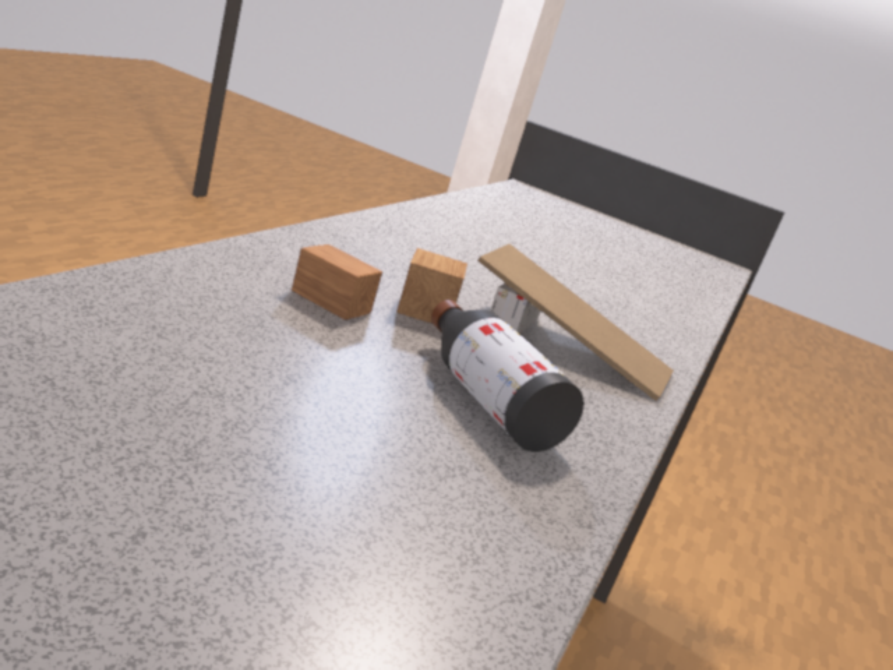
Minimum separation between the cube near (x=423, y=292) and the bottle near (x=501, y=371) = 41 millimetres
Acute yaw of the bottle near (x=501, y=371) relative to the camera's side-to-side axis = 62°
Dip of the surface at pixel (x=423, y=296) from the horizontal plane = 90°
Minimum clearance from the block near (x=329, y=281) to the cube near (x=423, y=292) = 31 millimetres
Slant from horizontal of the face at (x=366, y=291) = 90°
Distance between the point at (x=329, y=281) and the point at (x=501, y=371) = 217 millimetres
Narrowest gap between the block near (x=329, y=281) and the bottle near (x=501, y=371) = 67 millimetres
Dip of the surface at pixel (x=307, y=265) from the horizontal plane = 90°
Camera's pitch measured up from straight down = 68°
